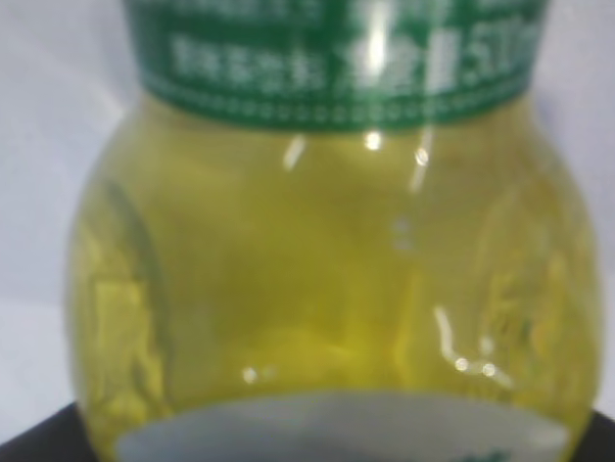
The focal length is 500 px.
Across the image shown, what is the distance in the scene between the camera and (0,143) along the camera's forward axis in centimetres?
11.4

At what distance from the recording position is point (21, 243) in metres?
0.13

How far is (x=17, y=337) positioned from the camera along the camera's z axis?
141mm

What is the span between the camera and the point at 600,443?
0.229ft

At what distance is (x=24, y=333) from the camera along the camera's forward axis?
141 millimetres

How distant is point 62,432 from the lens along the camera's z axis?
2.84 inches

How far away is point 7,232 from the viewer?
125 mm
